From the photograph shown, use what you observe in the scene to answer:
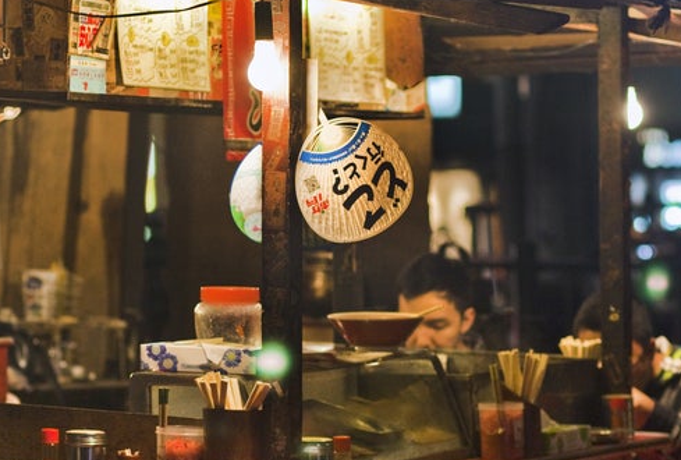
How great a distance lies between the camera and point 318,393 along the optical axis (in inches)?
276

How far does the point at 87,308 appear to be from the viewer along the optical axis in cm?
1413

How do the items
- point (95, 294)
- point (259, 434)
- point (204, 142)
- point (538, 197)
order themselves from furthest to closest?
point (538, 197)
point (95, 294)
point (204, 142)
point (259, 434)

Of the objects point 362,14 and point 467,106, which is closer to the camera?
point 362,14

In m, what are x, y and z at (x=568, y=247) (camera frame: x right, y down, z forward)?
(3.56, 0.27, 27.37)

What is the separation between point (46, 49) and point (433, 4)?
5.50 ft

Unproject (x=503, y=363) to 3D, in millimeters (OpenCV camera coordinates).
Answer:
(696, 569, 7495)

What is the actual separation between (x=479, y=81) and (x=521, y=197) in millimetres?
9132

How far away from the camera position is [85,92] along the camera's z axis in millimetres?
7531

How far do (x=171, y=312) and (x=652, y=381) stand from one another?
4.79 meters

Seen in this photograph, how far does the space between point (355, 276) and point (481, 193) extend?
18.0 meters

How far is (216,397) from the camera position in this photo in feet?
20.4

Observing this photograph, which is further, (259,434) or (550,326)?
(550,326)

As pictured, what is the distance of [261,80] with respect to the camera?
7050 millimetres

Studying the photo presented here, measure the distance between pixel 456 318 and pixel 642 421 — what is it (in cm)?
129

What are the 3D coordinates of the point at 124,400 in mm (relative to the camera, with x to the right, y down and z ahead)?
(-1604, 1268, 12910)

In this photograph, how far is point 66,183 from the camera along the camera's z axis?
14.1m

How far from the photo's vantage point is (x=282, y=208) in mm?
6285

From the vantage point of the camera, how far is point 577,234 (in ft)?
89.6

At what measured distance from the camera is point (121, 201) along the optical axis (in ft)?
46.6

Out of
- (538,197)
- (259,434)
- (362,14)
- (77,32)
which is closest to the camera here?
(259,434)

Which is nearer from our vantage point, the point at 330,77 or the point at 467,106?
the point at 330,77

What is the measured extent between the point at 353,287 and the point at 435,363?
317 cm
